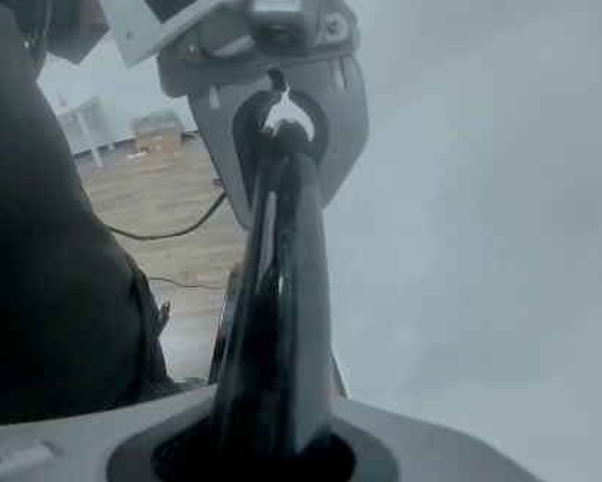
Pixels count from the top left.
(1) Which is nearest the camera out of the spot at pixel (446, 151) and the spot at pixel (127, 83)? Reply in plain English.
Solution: Comparing how far the spot at pixel (446, 151) and the spot at pixel (127, 83) are from the camera, the nearer is the spot at pixel (446, 151).
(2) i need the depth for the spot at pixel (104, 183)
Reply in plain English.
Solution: The estimated depth of the spot at pixel (104, 183) from the camera is 200.6cm.
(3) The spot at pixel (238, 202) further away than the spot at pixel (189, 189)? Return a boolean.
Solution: false
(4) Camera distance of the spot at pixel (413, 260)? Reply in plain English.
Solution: The distance from the camera to the spot at pixel (413, 260) is 49.6cm.
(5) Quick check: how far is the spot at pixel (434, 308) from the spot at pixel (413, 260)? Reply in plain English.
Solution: The estimated distance from the spot at pixel (413, 260) to the spot at pixel (434, 308) is 11.6cm.
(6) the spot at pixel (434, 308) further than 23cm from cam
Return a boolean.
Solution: true
